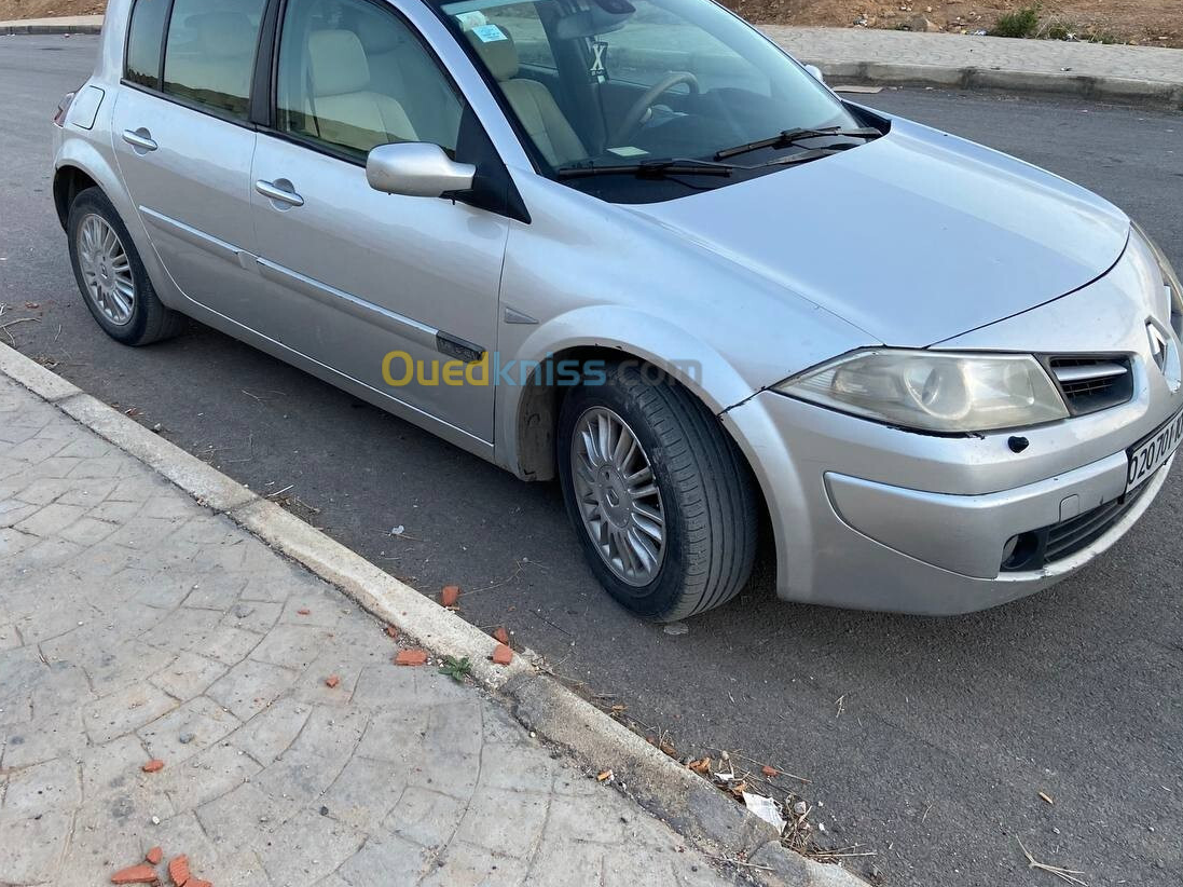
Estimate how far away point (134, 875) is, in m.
2.221
